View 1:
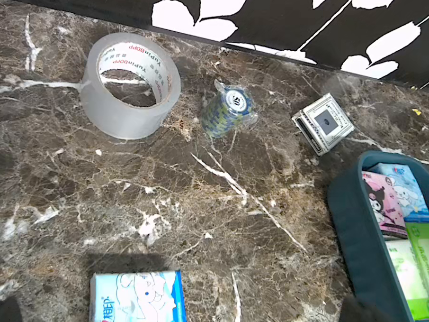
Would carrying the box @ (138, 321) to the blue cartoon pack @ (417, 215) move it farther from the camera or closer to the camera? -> farther
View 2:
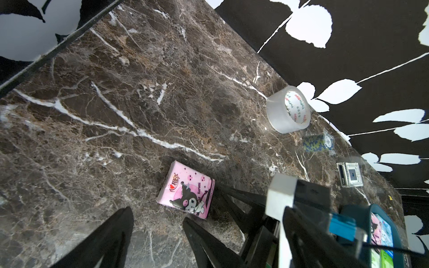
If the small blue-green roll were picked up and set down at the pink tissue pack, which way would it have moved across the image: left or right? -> left
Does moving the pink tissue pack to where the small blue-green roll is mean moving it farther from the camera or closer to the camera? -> farther
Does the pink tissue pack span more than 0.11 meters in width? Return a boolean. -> False
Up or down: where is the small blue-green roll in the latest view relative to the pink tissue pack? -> up
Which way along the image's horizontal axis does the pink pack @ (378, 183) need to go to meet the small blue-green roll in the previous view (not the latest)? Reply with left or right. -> left
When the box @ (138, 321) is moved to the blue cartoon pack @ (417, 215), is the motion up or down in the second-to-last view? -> up
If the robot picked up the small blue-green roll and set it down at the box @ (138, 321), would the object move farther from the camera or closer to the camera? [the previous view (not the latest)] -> closer
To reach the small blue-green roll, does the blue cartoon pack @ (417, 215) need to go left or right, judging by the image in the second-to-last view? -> left
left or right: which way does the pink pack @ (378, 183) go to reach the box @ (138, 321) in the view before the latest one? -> left
